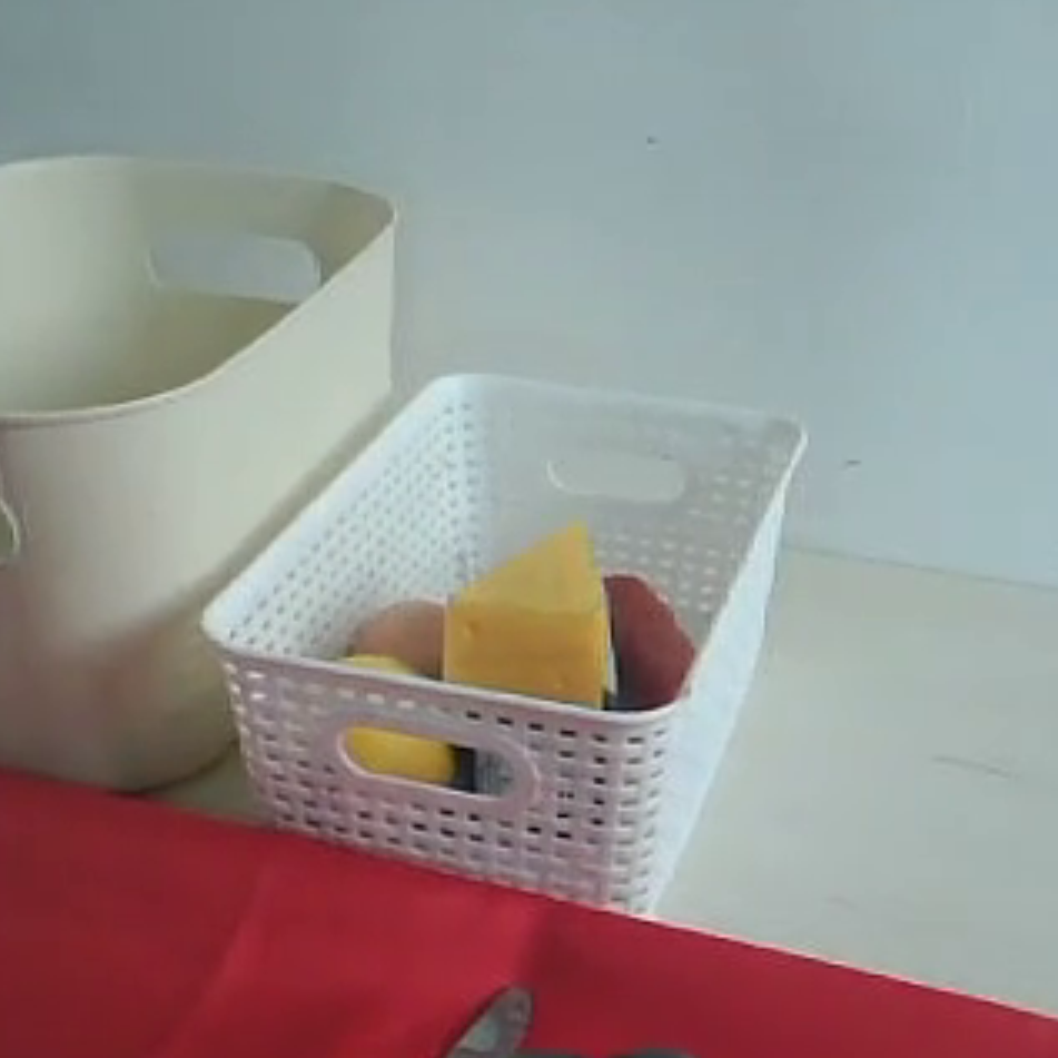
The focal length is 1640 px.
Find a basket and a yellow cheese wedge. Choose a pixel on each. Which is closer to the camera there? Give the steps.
Basket: at (495, 462), depth ≈ 65.2 cm
Yellow cheese wedge: at (532, 622), depth ≈ 49.5 cm
Depths: 49.5 < 65.2
Answer: yellow cheese wedge
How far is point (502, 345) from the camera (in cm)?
70.9
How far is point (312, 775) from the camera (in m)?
0.49
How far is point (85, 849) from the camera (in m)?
0.51
